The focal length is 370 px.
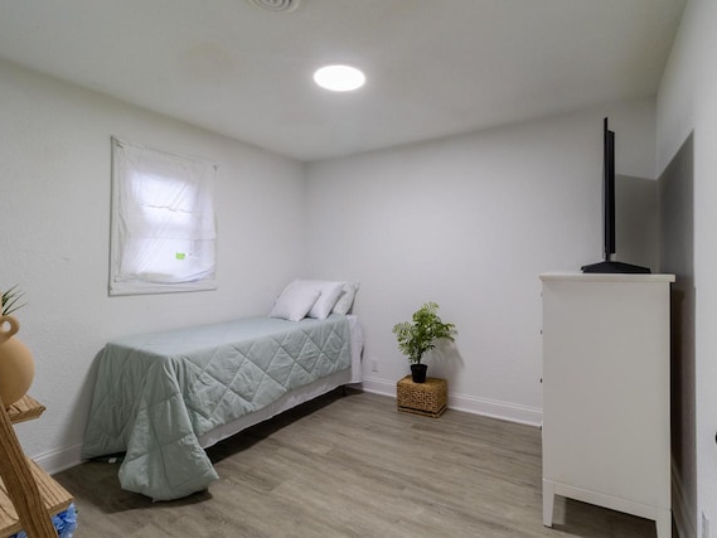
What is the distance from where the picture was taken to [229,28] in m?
1.75

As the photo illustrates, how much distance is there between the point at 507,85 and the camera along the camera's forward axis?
2.23m

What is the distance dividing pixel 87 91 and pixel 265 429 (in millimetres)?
2555

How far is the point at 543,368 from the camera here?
1.74 m

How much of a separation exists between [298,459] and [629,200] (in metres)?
2.74

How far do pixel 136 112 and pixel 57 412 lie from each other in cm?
199

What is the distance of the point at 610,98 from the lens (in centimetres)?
240

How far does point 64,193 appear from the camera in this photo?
2.30 metres

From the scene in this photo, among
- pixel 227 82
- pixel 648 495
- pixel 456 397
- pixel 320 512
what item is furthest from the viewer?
pixel 456 397

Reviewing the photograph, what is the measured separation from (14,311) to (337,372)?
7.20ft

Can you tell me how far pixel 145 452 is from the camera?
6.49ft

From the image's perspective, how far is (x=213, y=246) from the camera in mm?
3141

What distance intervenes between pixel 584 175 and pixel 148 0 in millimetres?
2709

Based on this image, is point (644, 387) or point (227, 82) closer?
point (644, 387)

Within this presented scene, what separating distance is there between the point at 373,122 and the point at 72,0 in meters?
1.82

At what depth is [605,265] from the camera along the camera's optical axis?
1.72m

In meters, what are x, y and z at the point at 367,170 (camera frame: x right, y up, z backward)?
(0.09, 0.96, -3.63)

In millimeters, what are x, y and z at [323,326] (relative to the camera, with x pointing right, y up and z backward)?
(-295, -496, -3191)

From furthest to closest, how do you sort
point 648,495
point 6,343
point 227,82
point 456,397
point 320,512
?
point 456,397, point 227,82, point 320,512, point 648,495, point 6,343

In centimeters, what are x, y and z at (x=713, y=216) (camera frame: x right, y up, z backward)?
(120, 18, -122)

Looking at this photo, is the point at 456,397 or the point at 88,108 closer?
the point at 88,108

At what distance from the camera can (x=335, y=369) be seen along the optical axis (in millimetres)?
3249

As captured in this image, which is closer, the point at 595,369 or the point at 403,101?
the point at 595,369
